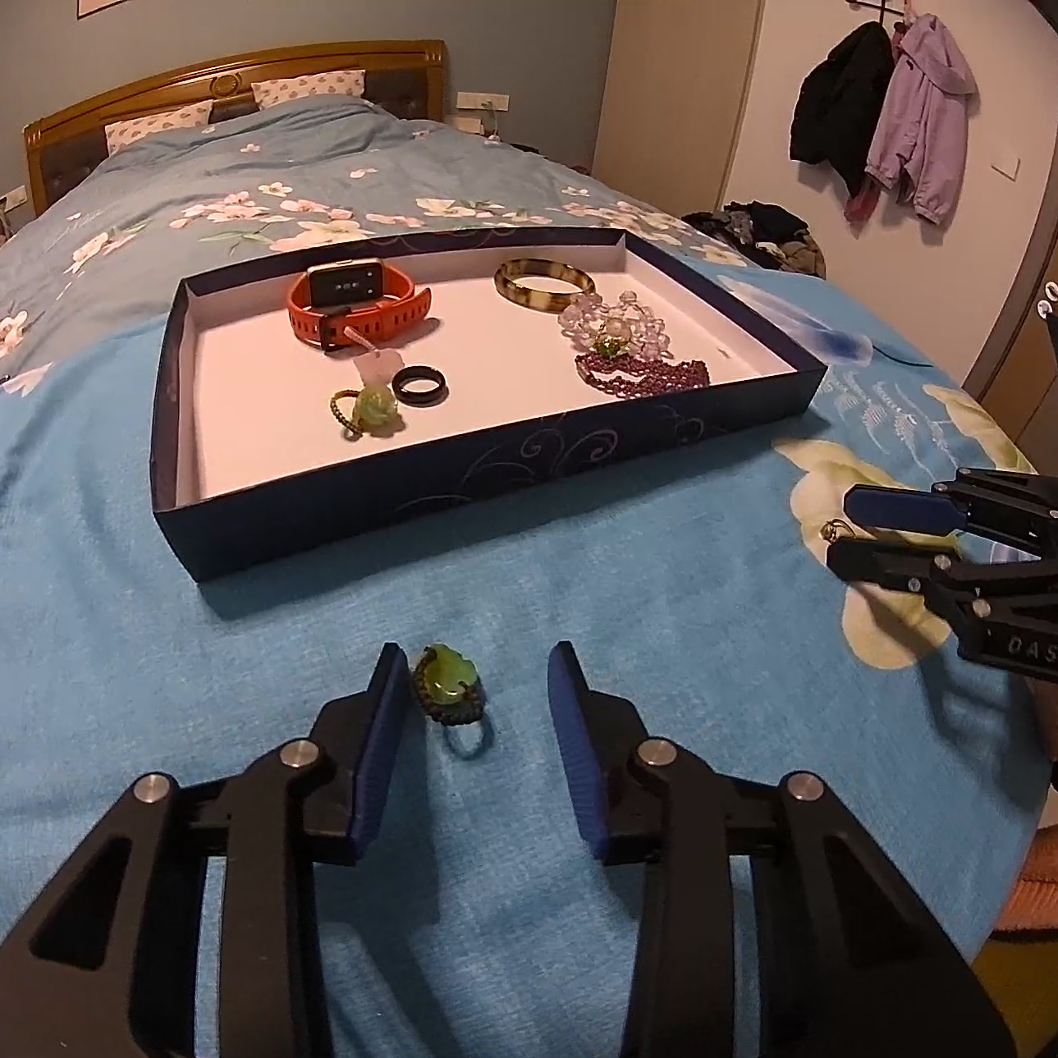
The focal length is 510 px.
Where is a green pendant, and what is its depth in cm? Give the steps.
Pixel: (450, 672)
Opposite edges: (430, 699), (459, 653)
Size in pixels = sqrt((459 - 430)**2 + (699 - 653)**2) = 54 px
Physical size ~ 1.4 cm
Distance = focal length * physical size / size in pixels = 510 * 1.4 / 54 = 13.2 cm
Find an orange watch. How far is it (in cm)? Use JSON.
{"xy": [377, 309], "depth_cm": 21.5}
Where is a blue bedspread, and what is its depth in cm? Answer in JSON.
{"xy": [459, 902], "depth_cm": 9.1}
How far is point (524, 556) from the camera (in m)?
0.156
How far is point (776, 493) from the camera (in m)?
0.186
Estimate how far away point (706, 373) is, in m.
0.233
